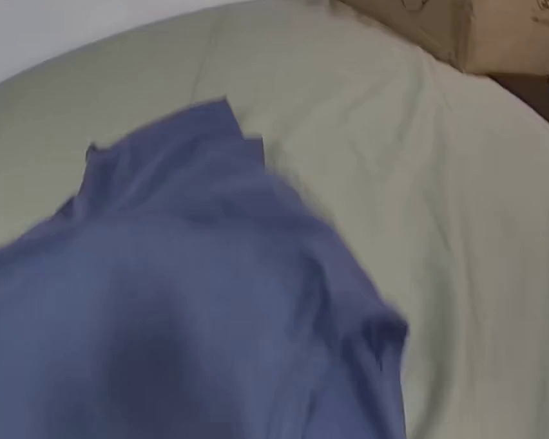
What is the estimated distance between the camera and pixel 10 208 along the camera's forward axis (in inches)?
13.29

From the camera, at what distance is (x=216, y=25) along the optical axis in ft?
2.32

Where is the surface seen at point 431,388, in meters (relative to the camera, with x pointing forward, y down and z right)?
(0.184, 0.091, 0.094)

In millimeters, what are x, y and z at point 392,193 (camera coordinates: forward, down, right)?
(297, -24, 97)

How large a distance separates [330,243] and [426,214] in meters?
0.09

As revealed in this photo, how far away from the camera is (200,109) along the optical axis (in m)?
0.41

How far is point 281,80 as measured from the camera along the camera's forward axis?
1.514 feet

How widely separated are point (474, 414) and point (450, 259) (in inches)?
4.34

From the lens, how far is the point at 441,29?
504 millimetres

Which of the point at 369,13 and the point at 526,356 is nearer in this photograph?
the point at 526,356

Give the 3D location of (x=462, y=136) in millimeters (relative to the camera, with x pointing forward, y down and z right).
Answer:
(358, -94, 199)

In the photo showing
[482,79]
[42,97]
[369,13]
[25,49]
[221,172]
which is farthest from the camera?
[25,49]

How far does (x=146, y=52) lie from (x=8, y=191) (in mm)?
401

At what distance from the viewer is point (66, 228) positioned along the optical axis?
0.29m

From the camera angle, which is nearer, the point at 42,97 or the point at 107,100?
the point at 107,100

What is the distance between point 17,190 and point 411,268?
0.42 m

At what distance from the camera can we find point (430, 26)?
0.53 metres

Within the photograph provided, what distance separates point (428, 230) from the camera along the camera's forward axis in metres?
0.27

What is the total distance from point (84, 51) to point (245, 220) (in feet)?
2.53

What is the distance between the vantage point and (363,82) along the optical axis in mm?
447

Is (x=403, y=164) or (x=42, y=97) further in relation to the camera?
(x=42, y=97)

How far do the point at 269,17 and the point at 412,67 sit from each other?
0.36m

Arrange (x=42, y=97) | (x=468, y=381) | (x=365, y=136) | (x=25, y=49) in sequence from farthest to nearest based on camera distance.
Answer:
1. (x=25, y=49)
2. (x=42, y=97)
3. (x=365, y=136)
4. (x=468, y=381)
